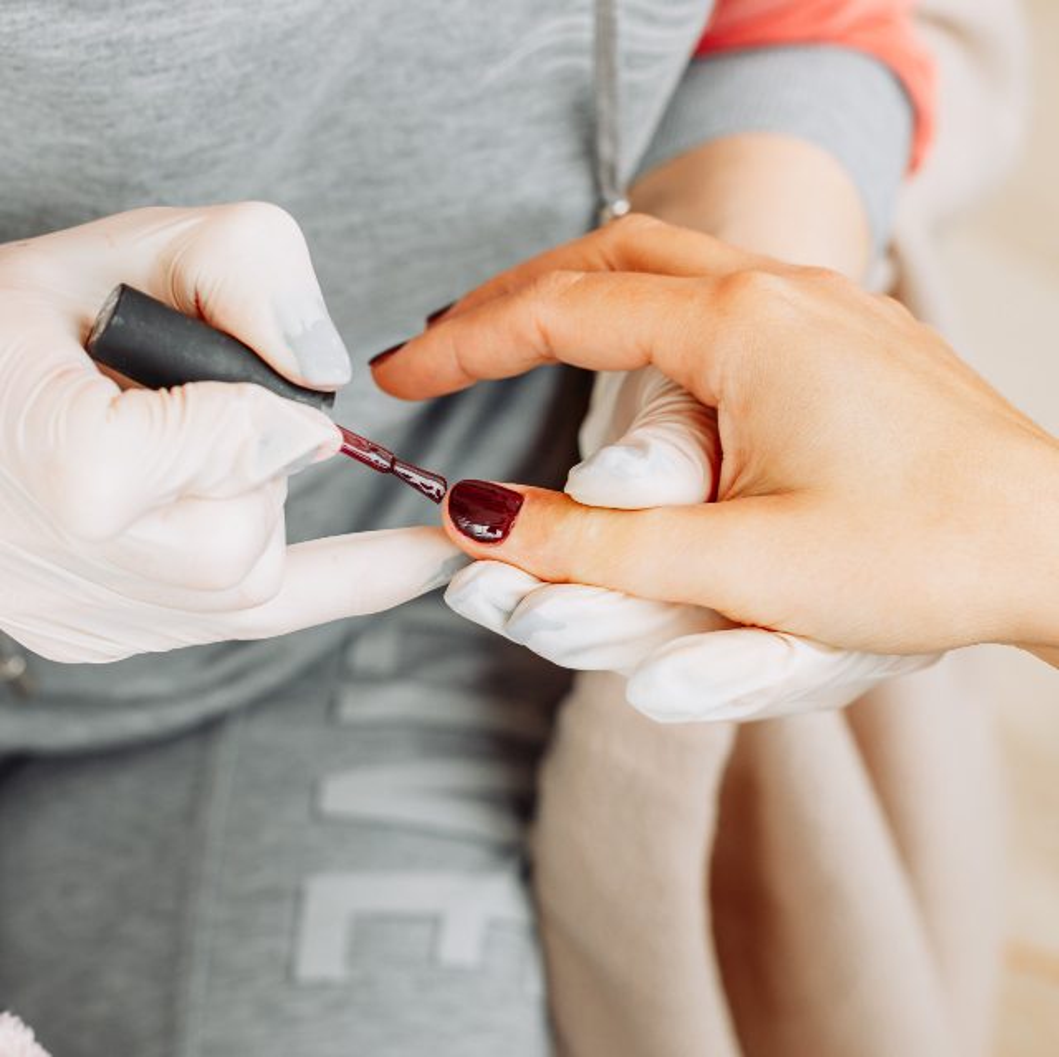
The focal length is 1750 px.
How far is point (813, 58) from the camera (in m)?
0.54
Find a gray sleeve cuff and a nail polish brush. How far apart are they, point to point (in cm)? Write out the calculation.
Gray sleeve cuff: at (803, 111), depth ≈ 53.3 cm
Nail polish brush: at (219, 359), depth ≈ 39.1 cm
Gap in the image plane ≈ 17.6 cm
Depth gap = 53.3 - 39.1 = 14.2 cm
Distance = √(gap in the image plane² + depth gap²) = √(17.6² + 14.2²) = 22.6 cm
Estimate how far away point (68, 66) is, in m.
0.41
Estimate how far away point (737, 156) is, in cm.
52.9
